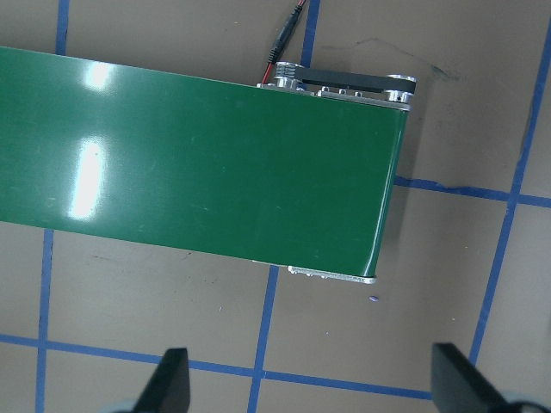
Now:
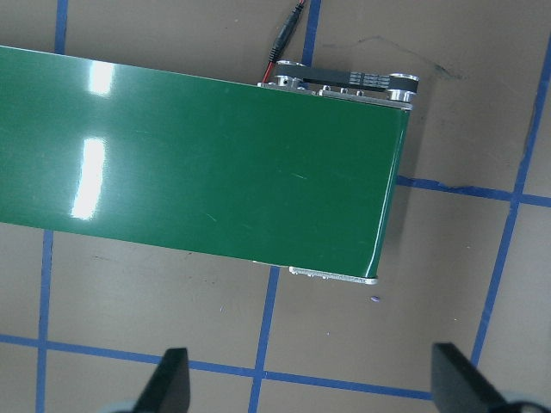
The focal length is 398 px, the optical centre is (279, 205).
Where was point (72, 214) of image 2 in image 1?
[71, 213]
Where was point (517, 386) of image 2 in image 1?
[515, 386]
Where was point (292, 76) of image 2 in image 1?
[291, 77]
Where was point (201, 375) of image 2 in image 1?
[201, 375]
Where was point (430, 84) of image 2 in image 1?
[428, 85]
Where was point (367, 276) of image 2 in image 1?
[365, 275]
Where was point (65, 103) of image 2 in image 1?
[66, 104]
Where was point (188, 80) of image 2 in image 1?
[188, 81]
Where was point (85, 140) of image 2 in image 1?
[83, 139]
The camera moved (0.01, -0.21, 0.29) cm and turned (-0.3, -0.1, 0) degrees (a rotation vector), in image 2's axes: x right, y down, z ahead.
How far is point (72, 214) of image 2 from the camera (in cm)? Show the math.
In image 1: (71, 213)
Lens distortion: small
Corrected for the turn = (71, 213) rotated by (0.3, 0.1, 0) degrees = (72, 211)
Parallax in y = 211 - 214 = -3 px, too small to triangulate
Depth by eye ~ 34.8 cm
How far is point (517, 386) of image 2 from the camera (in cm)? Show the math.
In image 1: (515, 386)
Lens distortion: small
Corrected for the turn = (515, 386) rotated by (0.3, 0.1, 0) degrees = (515, 384)
Parallax in x = 515 - 517 = -2 px, too small to triangulate
Depth by eye ~ 45.4 cm
